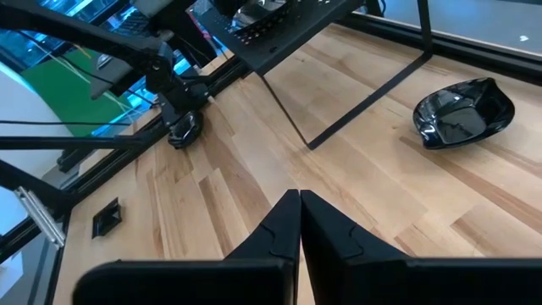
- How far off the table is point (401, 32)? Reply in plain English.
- Its height is 1.7 cm.
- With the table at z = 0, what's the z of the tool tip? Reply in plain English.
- I'd estimate 19.8 cm.
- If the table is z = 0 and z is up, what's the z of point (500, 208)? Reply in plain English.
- Its height is 0.0 cm.
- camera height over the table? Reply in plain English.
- The camera is at 28.6 cm.
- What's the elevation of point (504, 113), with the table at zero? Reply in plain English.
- Its height is 2.5 cm.
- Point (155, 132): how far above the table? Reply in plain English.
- Its height is 1.7 cm.
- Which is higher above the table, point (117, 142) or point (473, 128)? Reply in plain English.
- It's point (117, 142).
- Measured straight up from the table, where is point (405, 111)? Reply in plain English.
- It's 0.0 cm up.
